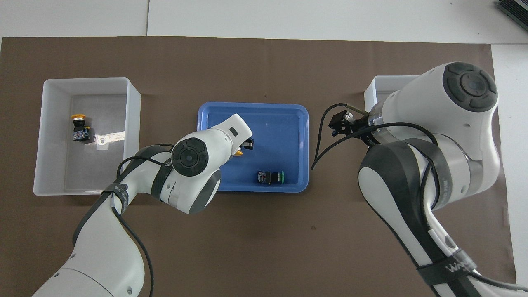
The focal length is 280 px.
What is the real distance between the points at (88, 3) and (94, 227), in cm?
85.9
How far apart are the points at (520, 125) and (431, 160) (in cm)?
82.9
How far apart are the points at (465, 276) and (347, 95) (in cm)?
68.1
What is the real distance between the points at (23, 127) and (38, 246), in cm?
37.3
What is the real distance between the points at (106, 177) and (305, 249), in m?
0.640
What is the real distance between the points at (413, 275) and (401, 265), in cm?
4.1
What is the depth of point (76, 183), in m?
0.852
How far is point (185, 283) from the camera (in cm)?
82.1
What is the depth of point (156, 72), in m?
0.905
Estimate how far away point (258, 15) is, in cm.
94.3
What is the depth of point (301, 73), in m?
0.922
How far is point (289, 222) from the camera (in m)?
0.852
